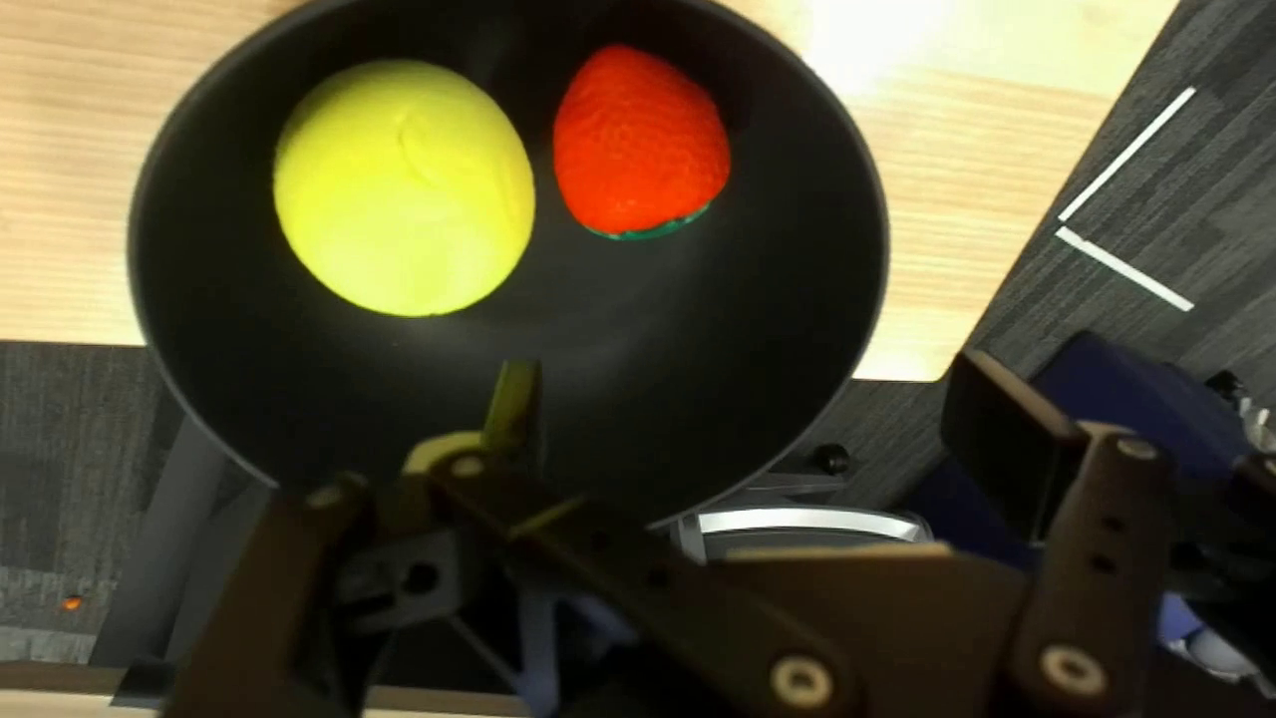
The strawberry has a width of 1.7 in.
Depth-wise, of the strawberry and the yellow ball, the nearer is the yellow ball.
